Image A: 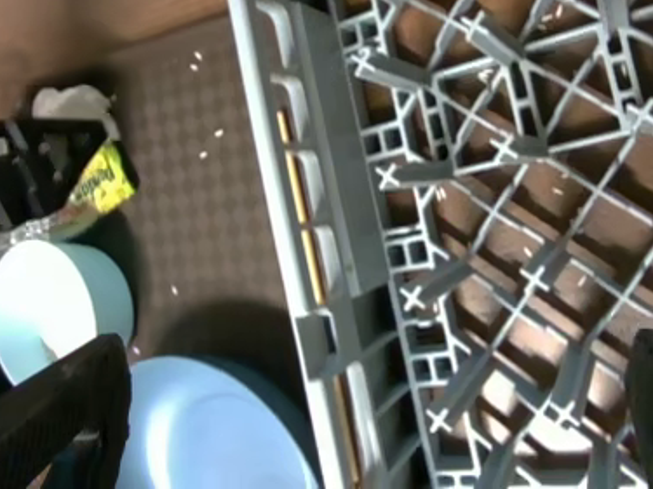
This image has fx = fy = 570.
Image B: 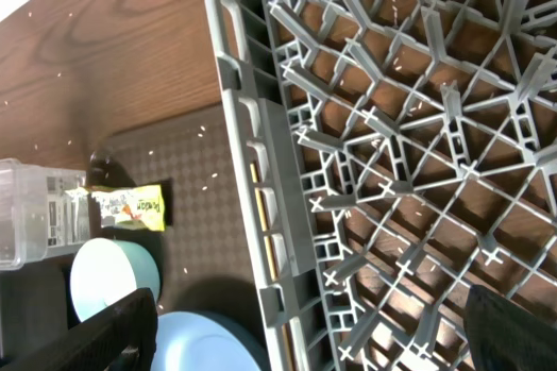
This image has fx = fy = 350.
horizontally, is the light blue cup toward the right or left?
Left

